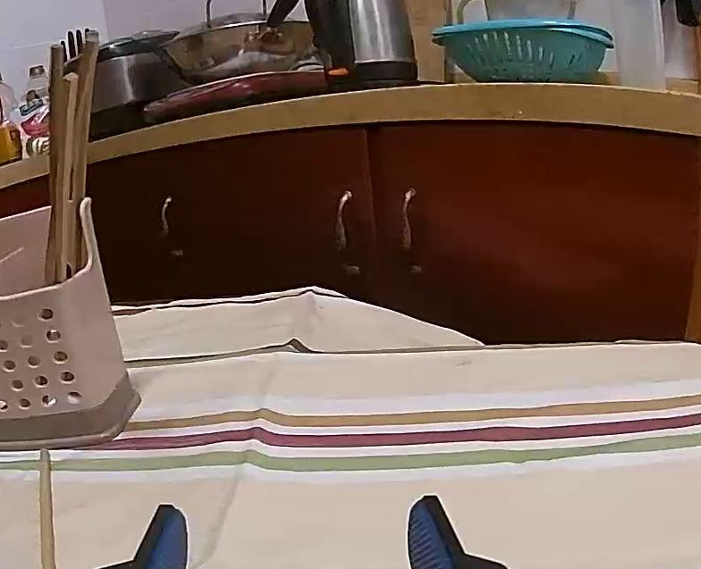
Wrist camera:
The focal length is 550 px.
From where the picture was taken, the spot at (x=183, y=125) is about 769 millimeters away.
From where the picture was taken, the spot at (x=570, y=461) is about 257 millimeters away.
From where the picture was taken, the spot at (x=688, y=57) is about 823 millimeters away.
From where the picture was taken, the spot at (x=264, y=420) is about 312 millimeters away.
